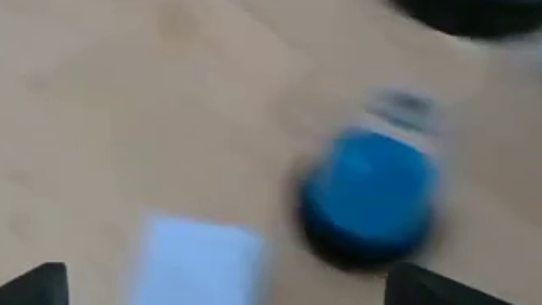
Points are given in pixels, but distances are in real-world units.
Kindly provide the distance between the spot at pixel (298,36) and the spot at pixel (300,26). It comes to 0.6 cm.
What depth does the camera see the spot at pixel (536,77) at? It's roughly 23.1 cm from the lens.
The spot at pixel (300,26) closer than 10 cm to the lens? No
